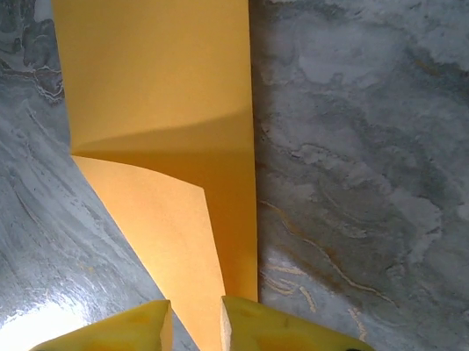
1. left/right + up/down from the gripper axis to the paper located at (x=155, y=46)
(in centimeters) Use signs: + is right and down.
(-1.4, -6.5)
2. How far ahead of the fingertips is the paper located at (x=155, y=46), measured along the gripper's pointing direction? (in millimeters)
58
